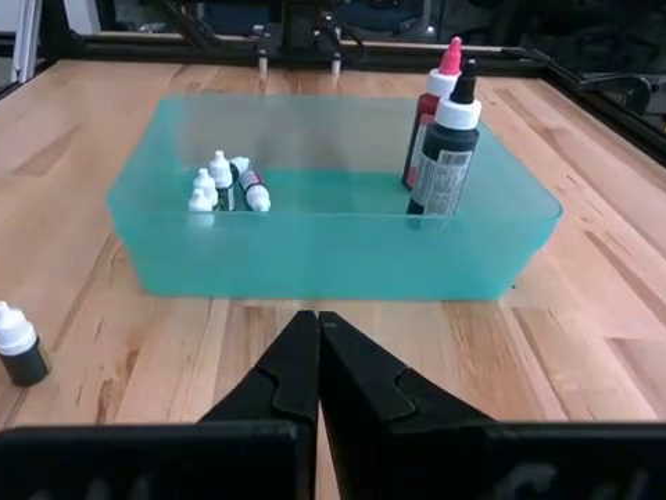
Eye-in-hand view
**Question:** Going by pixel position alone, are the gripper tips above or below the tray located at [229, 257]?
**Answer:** The gripper tips appear below the tray located at [229, 257] in the photo.

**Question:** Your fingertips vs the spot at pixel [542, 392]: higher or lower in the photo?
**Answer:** The fingertips are higher in the photo.

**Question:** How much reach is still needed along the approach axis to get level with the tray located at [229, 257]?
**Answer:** Around 14.6 centimetres forward.

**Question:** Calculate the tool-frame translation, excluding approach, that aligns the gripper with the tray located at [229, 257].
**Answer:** The gripper should go 3.8 centimetres to the left and 3.9 centimetres down.

